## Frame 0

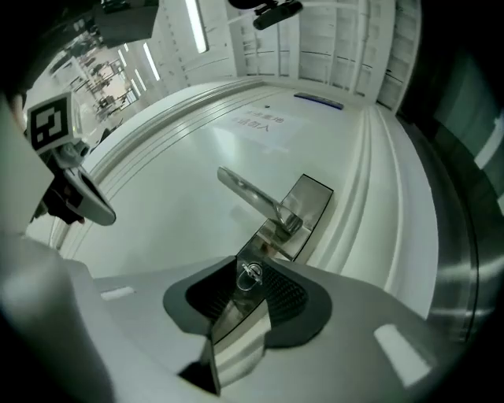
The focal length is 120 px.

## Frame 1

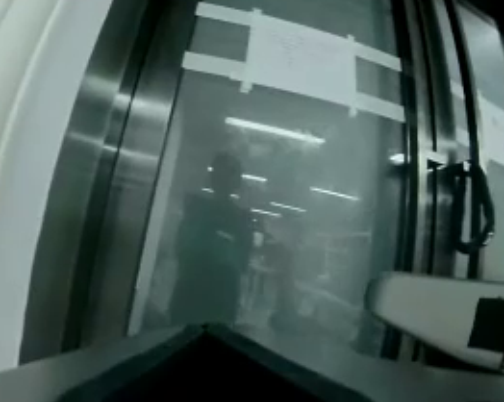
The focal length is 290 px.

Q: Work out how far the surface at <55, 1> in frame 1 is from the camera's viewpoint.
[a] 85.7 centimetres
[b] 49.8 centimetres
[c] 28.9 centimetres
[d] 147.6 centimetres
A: c
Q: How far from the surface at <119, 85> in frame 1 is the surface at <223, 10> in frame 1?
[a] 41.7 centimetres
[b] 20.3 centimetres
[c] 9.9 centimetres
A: a
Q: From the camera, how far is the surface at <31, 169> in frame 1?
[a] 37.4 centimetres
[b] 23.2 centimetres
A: a
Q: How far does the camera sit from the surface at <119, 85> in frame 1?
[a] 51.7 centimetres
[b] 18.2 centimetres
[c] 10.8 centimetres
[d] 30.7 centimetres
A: a
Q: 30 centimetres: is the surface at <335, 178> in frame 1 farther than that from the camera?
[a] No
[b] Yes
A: b
